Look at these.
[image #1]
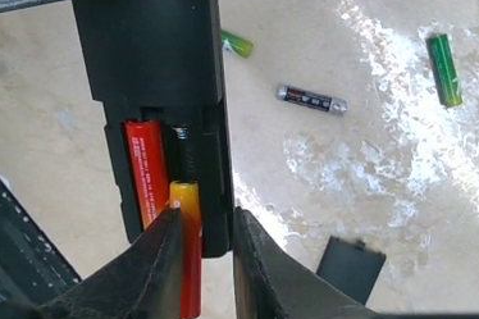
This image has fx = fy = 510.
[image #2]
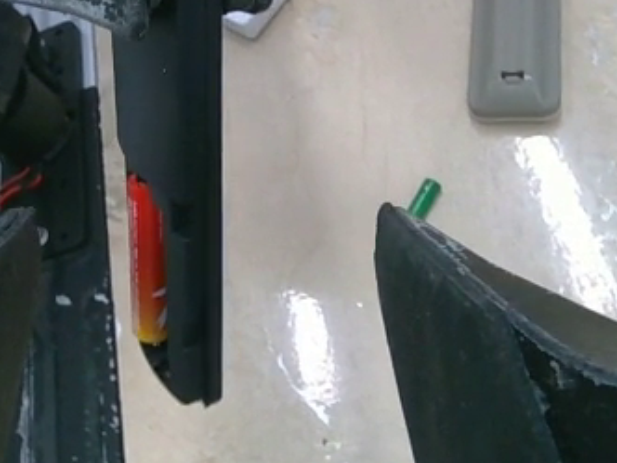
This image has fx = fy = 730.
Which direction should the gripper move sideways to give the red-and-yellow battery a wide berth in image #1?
right
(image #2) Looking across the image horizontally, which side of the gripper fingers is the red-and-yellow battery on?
left
